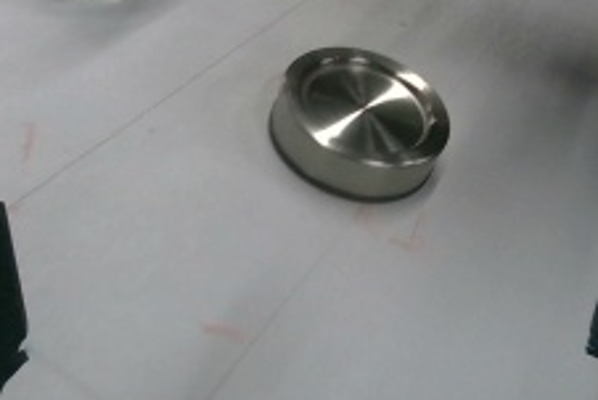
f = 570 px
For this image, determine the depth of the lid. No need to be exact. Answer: 23 centimetres
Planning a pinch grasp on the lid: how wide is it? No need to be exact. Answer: 7 centimetres
